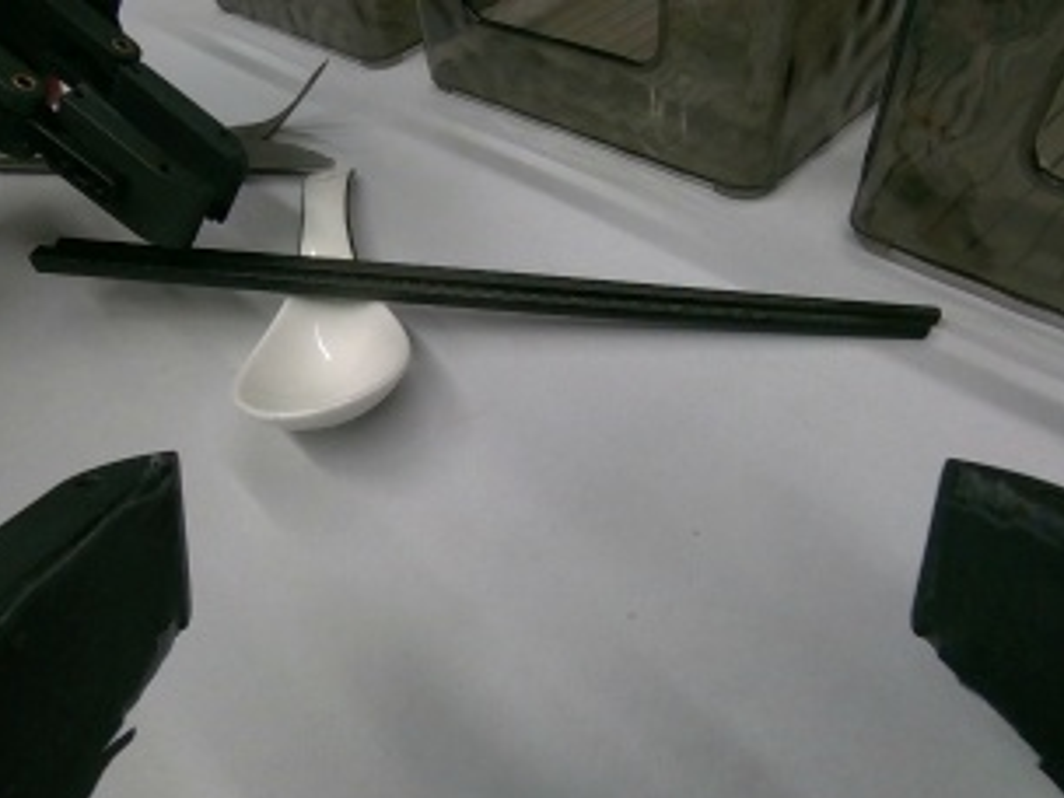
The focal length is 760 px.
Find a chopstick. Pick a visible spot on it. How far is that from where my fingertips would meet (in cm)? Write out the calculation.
Where the fingertips would meet: at (532, 464), depth ≈ 11.2 cm
Chopstick: at (484, 292), depth ≈ 19.4 cm
Forward = object depth - fingertip depth = 19.4 - 11.2 = 8.2 cm
Right of the fingertips ≈ -0.6 cm
Down from the fingertips ≈ -3.9 cm
Straight-line distance = √(forward² + right² + down²) = √(8.2² + (-0.6)² + (-3.9)²) = 9.1 cm
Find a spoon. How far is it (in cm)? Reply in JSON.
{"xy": [320, 365], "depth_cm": 19.2}
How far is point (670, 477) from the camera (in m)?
0.163
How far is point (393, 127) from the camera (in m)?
0.284
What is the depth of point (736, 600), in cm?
14.2
